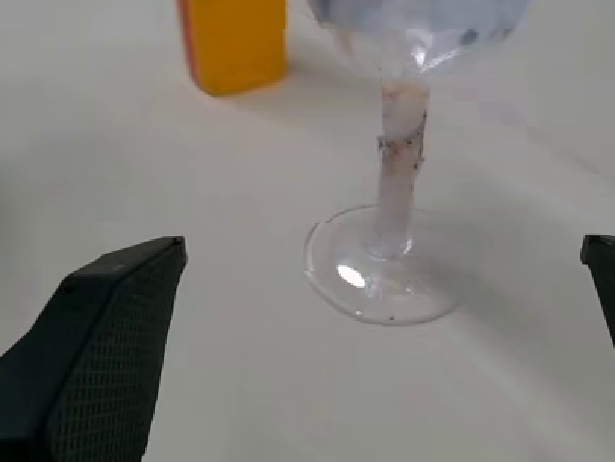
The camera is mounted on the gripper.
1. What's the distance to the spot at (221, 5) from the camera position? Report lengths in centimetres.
31.1 cm
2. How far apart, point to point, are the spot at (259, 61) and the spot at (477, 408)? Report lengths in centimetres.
23.1 cm
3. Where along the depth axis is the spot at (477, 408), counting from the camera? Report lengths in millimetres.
193 mm
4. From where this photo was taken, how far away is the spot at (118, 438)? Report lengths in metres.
0.074 m
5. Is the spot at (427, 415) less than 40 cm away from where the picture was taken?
yes
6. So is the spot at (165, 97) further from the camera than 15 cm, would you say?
yes
